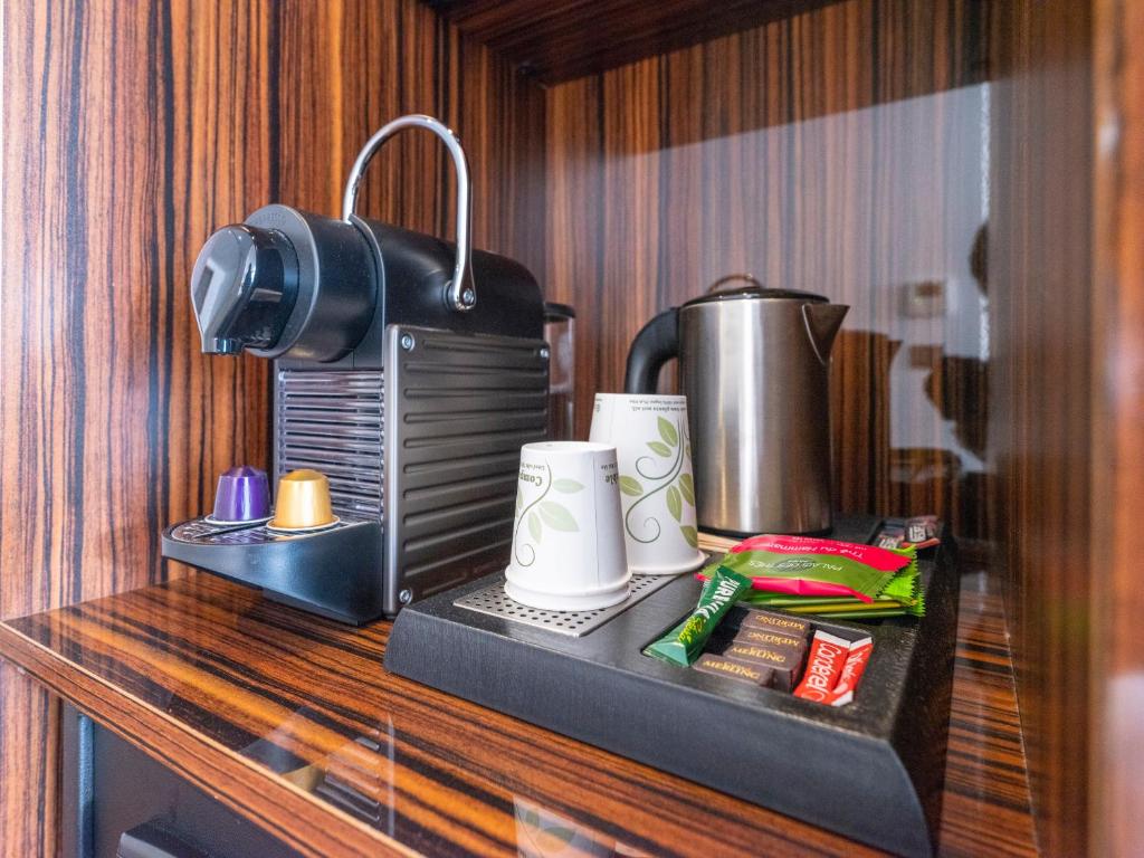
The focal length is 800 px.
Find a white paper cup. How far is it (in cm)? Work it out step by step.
Pixel: (652, 478)
Edge pixels: (634, 393), (673, 574)
Size in pixels = sqrt((673 - 634)**2 + (574 - 393)**2) = 185 px
Actual size ~ 11.1 cm
Distance = focal length * actual size / size in pixels = 800 * 11.1 / 185 = 48.0 cm
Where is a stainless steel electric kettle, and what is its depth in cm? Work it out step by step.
Pixel: (751, 402)
Edge pixels: (723, 279), (780, 531)
Size in pixels = sqrt((780 - 723)**2 + (531 - 279)**2) = 258 px
Actual size ~ 18.4 cm
Distance = focal length * actual size / size in pixels = 800 * 18.4 / 258 = 57.1 cm
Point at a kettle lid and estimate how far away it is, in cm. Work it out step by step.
Pixel: (751, 292)
Edge pixels: (685, 302), (826, 297)
Size in pixels = sqrt((826 - 685)**2 + (302 - 297)**2) = 141 px
Actual size ~ 10.0 cm
Distance = focal length * actual size / size in pixels = 800 * 10.0 / 141 = 56.7 cm
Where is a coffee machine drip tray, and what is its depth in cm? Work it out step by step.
Pixel: (293, 563)
Edge pixels: (162, 537), (382, 577)
Size in pixels = sqrt((382 - 162)**2 + (577 - 537)**2) = 224 px
Actual size ~ 12.8 cm
Distance = focal length * actual size / size in pixels = 800 * 12.8 / 224 = 45.7 cm
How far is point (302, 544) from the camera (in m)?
0.455
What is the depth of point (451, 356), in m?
0.516
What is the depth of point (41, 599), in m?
0.505
